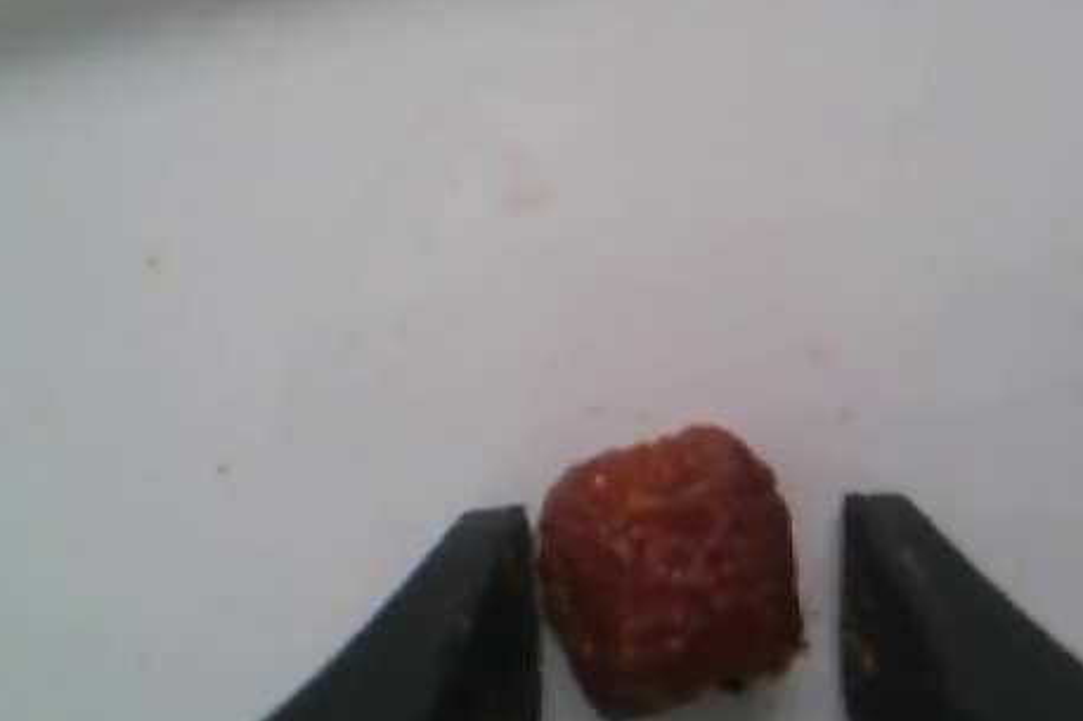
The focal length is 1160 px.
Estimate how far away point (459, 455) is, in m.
0.122
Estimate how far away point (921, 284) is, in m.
0.116
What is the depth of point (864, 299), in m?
0.116
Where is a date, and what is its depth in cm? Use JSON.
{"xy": [672, 575], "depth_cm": 9.6}
